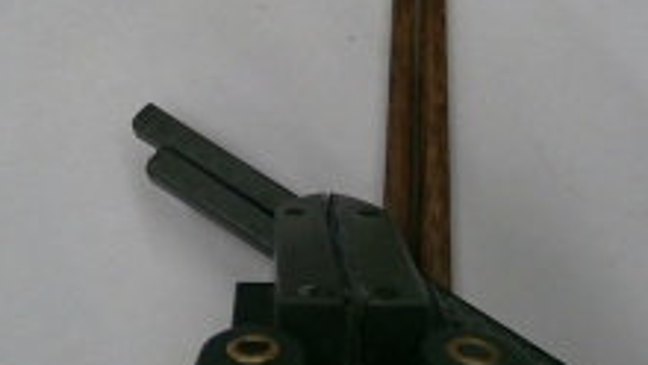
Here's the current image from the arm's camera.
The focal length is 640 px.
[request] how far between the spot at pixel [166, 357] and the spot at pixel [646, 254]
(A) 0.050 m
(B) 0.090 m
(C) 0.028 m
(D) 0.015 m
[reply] B
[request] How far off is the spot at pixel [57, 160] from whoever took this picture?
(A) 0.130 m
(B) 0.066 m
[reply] A
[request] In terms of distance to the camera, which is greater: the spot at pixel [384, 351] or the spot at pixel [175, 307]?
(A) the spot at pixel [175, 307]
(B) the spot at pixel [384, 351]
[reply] A
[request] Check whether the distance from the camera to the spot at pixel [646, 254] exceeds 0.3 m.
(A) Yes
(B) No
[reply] B
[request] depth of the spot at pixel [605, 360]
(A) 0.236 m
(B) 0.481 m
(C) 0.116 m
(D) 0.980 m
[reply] C
